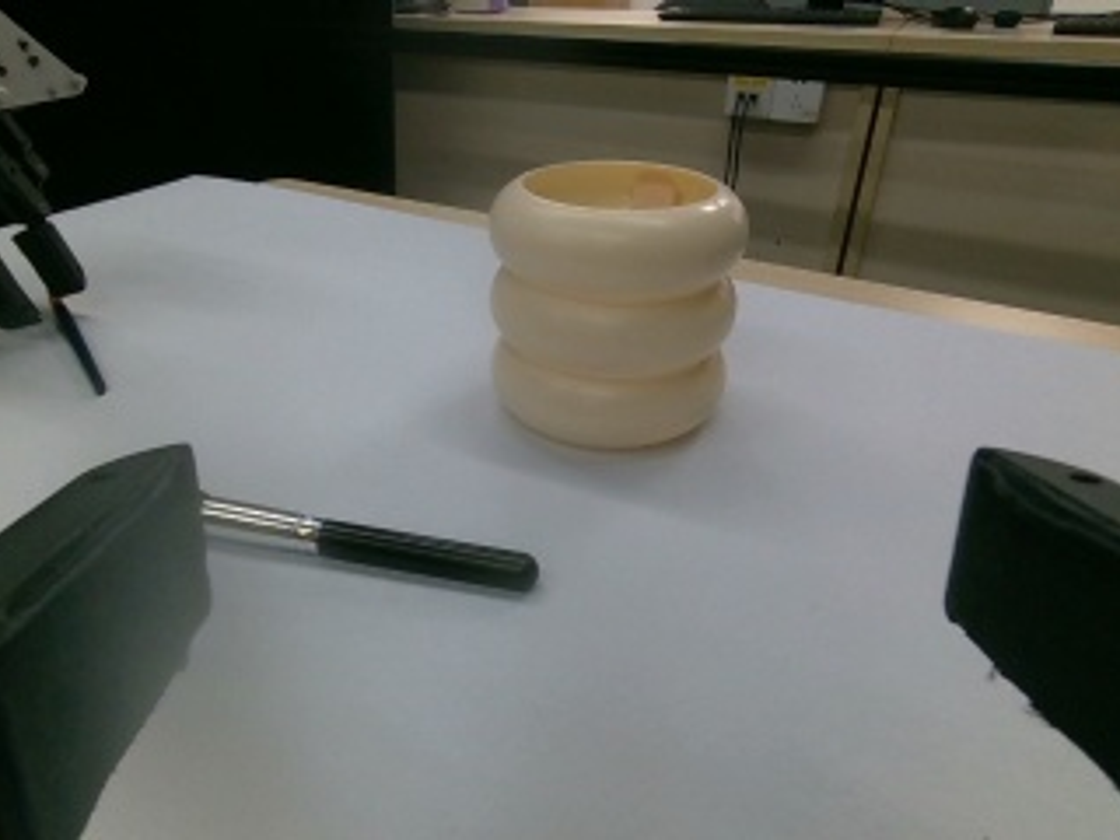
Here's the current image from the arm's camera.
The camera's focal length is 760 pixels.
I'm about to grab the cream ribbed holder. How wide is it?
9.4 centimeters.
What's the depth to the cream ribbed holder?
26.6 centimeters.
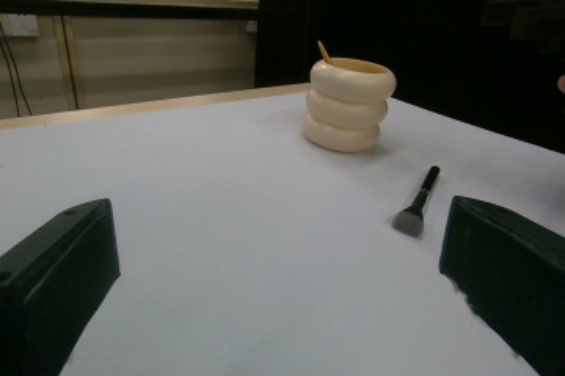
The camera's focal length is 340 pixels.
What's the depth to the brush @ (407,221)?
29.5 centimeters.
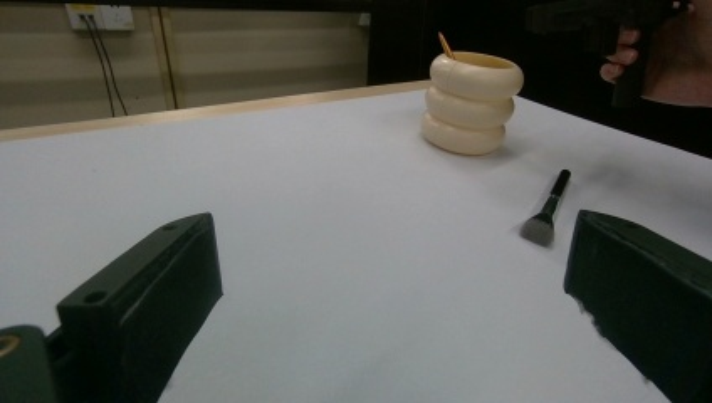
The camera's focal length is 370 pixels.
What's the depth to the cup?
37.2 centimeters.
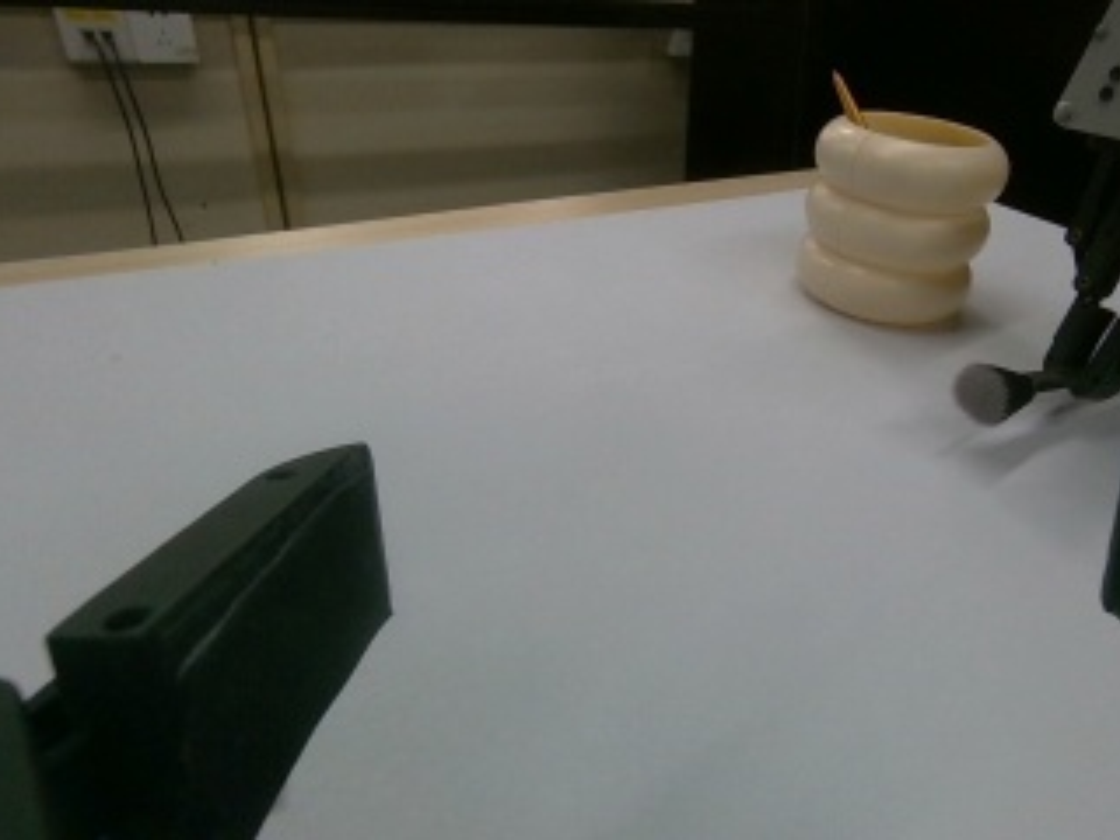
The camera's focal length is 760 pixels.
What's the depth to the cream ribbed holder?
37.5 centimeters.
